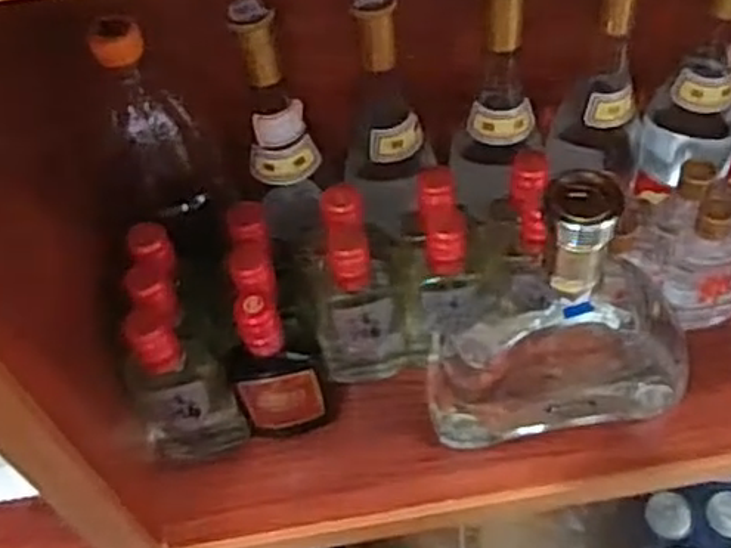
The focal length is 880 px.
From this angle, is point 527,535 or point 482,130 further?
point 527,535

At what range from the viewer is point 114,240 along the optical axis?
590 millimetres

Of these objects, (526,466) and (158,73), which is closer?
(158,73)

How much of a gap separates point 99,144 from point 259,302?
0.14 m

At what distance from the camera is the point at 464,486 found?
657 millimetres

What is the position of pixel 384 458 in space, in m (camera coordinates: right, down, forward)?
(0.015, 0.141, 0.674)

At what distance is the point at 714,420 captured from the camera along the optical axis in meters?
0.66

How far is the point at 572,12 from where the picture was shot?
62.6 cm

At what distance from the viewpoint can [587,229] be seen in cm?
49.1

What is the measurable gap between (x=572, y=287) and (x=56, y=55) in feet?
1.08

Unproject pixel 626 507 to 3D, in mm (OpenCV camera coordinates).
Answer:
(313, 280, 1042)

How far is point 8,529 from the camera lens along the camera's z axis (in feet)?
2.17

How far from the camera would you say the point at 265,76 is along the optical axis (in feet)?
1.86

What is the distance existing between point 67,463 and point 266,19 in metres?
0.28

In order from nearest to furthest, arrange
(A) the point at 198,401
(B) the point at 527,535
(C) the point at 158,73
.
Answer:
1. (C) the point at 158,73
2. (A) the point at 198,401
3. (B) the point at 527,535

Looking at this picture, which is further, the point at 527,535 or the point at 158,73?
the point at 527,535

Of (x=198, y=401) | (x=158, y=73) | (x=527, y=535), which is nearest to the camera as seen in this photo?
(x=158, y=73)

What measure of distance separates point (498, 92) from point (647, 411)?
0.871ft

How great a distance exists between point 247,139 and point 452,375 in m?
0.21

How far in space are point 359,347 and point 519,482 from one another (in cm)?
15.7

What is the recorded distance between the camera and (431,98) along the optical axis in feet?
2.29

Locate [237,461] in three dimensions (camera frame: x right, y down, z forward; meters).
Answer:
(-0.095, 0.140, 0.664)

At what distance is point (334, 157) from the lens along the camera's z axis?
0.64 meters
